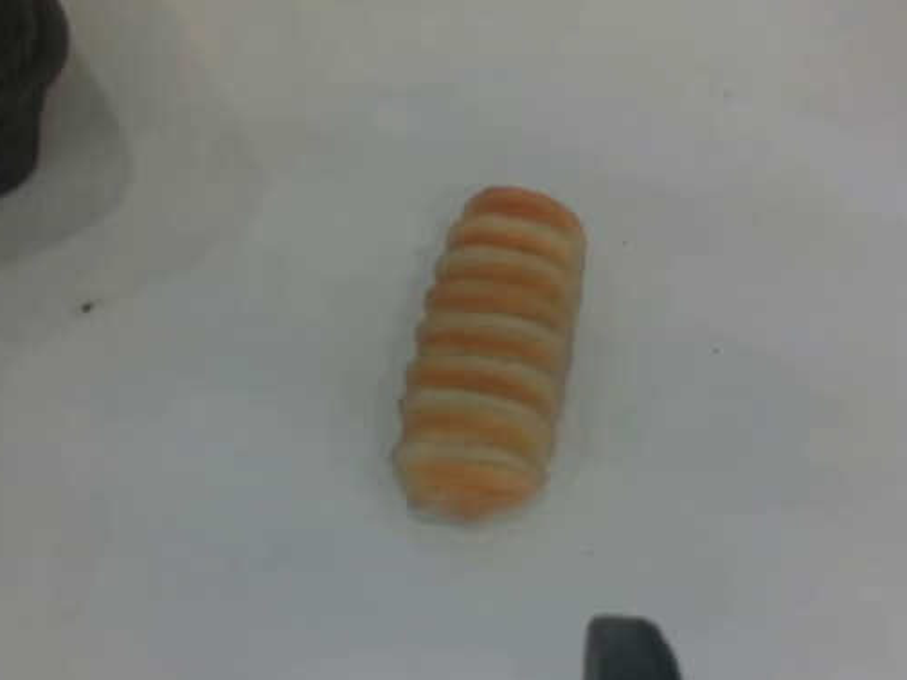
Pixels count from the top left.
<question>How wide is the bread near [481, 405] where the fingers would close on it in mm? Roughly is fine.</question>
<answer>62 mm</answer>
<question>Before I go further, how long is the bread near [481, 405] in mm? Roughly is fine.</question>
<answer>141 mm</answer>
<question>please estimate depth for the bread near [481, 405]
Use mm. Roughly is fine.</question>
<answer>420 mm</answer>
